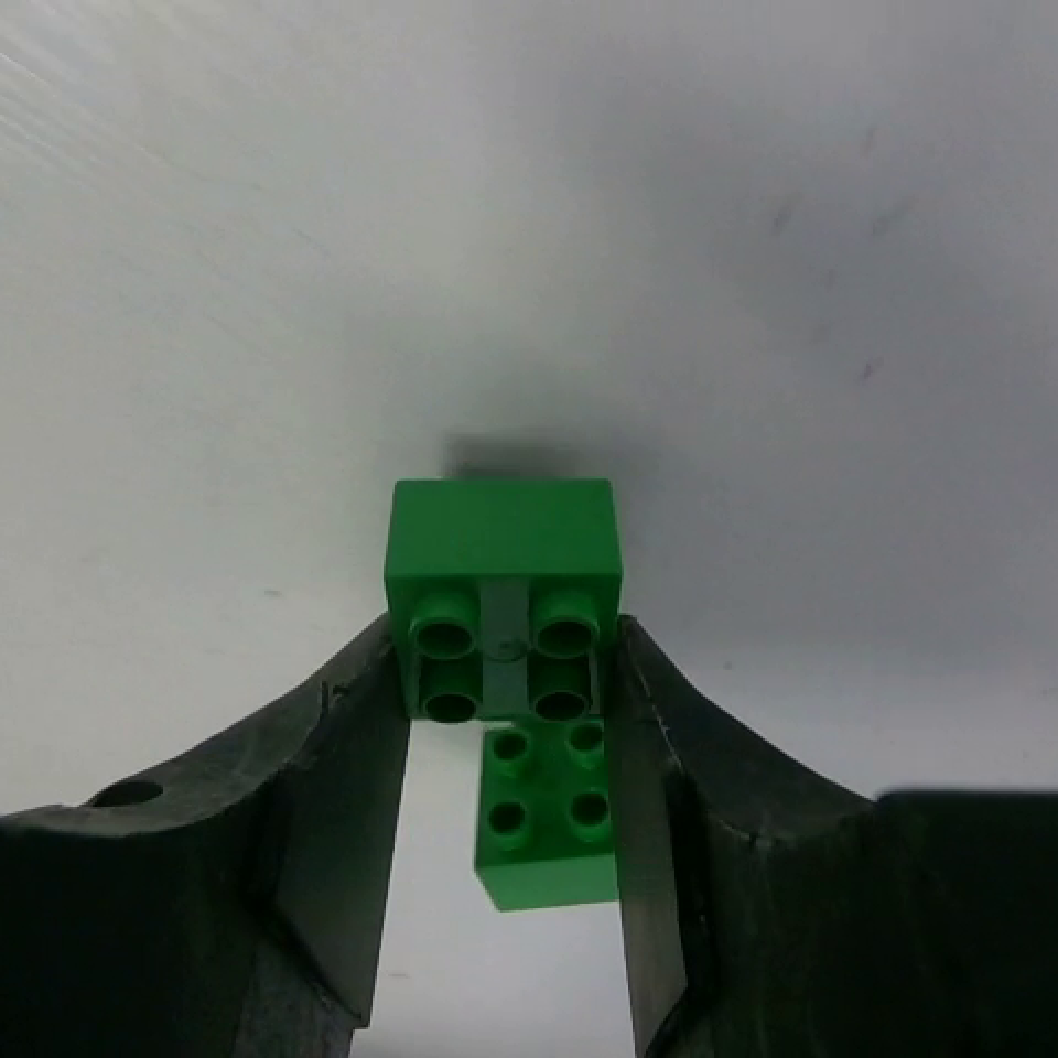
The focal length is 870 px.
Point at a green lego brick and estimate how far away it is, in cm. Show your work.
Pixel: (503, 571)
Opposite edges: (389, 600), (618, 600)
Size in pixels = 618 − 389 = 229 px
Physical size ≈ 3.1 cm
Depth = focal length × physical size / size in pixels = 870 × 3.1 / 229 = 11.8 cm
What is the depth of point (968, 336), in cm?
12.3
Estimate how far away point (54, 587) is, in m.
0.160
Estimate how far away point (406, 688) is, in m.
0.131
